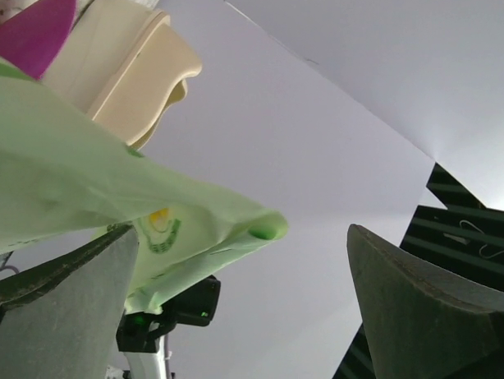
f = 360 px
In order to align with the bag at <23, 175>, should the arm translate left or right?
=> left
